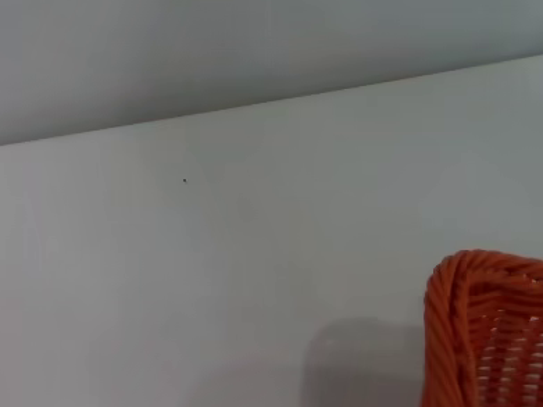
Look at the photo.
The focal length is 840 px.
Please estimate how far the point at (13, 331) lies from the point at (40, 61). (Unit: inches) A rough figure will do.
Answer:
About 6 inches.
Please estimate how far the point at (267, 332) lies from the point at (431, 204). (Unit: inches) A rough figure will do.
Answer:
About 5 inches.
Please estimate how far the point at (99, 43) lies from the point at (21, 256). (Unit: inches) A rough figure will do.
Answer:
About 5 inches.
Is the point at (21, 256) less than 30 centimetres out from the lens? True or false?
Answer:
False.
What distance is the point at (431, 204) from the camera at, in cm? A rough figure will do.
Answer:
Roughly 47 centimetres.
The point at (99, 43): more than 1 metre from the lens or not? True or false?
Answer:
False.
